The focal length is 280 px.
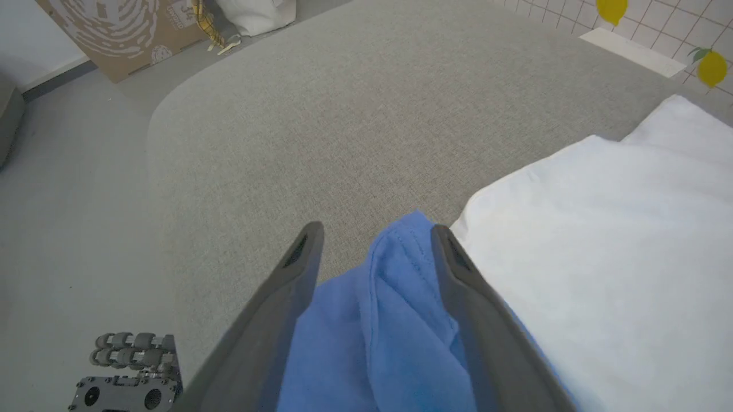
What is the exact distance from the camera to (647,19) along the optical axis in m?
0.565

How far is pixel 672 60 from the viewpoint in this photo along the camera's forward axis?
1.889ft

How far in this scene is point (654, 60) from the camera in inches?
22.85
